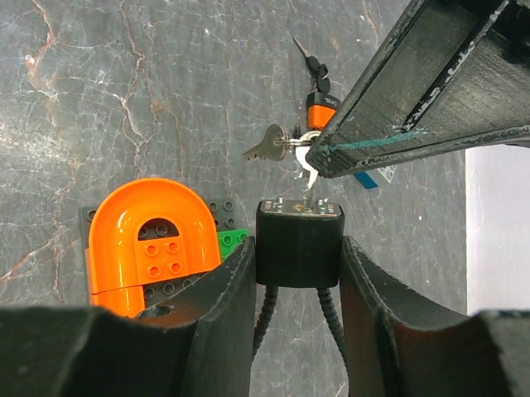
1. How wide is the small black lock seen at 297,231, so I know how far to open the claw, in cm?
~3.2 centimeters.
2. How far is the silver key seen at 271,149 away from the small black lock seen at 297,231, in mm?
~34 millimeters.
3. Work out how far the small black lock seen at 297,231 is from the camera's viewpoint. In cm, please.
~13.2 centimeters.
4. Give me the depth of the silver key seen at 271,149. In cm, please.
~14.1 centimeters.
